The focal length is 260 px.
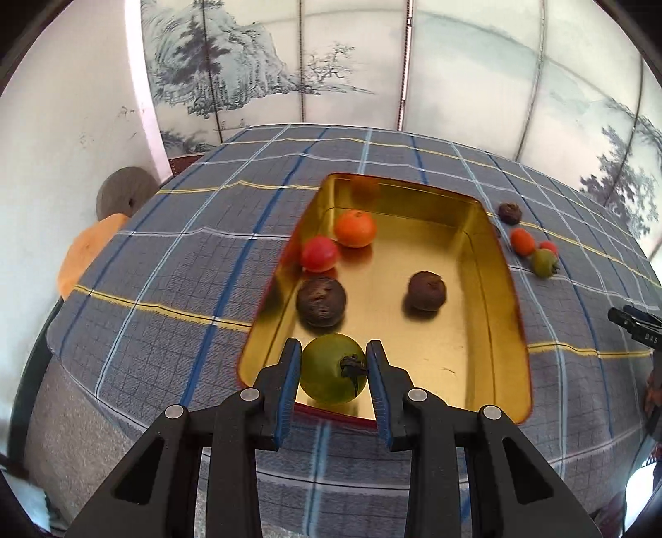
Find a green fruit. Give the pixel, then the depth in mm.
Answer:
[327,373], 121 mm

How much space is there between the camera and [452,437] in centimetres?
5.6

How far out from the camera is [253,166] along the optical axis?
1.282ft

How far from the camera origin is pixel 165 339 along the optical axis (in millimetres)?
184

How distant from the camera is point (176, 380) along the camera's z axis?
0.531ft

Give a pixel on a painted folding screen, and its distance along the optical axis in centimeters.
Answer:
(372, 62), 67.4 centimeters

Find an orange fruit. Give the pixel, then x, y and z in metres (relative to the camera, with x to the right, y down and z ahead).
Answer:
[355, 229], at (0.021, -0.048, 0.233)

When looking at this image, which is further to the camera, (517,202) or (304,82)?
(304,82)

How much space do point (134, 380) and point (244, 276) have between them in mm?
145

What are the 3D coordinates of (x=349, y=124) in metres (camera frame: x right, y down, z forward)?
(0.074, -0.655, 0.928)

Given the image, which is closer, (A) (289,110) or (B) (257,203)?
(B) (257,203)

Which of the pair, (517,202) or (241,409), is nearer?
(241,409)

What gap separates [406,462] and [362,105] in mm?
1077

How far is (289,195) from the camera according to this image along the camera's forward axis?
1.064 feet

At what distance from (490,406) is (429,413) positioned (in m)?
0.024

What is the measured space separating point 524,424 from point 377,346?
15.5 centimetres

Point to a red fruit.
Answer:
(319,253)

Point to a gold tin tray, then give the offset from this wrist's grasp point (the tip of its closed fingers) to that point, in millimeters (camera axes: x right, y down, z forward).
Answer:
[503, 290], offset (141, -27, 45)

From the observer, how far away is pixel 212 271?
9.29 inches

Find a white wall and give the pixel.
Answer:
[62,124]

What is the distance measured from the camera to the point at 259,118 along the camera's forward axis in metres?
1.058

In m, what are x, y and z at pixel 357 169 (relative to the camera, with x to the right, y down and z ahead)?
(0.040, -0.176, 0.378)

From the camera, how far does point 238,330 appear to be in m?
0.195
